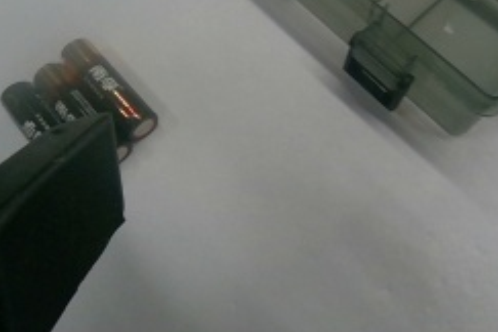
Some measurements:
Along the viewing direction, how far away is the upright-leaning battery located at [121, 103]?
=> Roughly 0.172 m from the viewpoint.
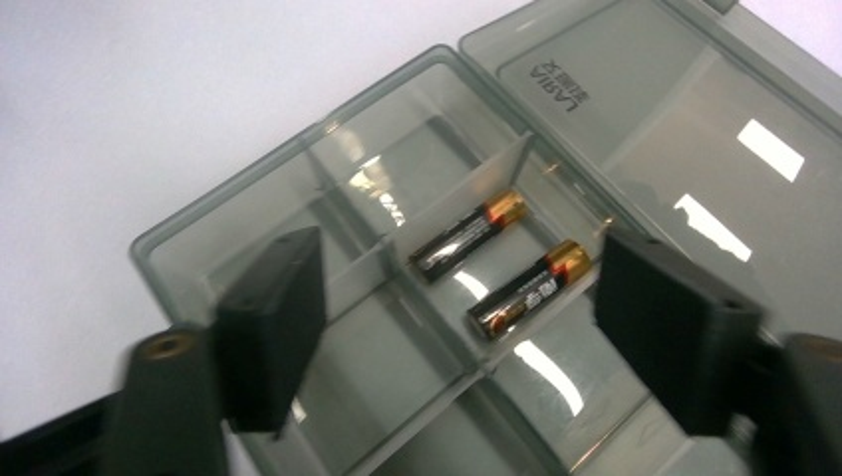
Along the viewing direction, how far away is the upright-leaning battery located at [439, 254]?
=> Roughly 0.164 m from the viewpoint.
